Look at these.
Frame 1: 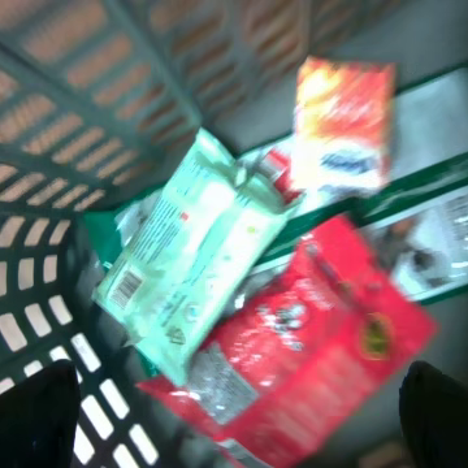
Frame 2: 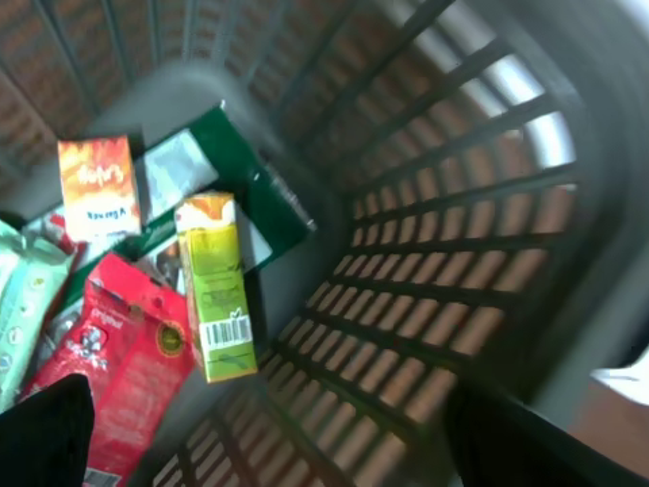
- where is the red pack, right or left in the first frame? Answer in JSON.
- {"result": "right"}
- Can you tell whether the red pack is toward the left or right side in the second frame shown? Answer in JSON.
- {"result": "left"}
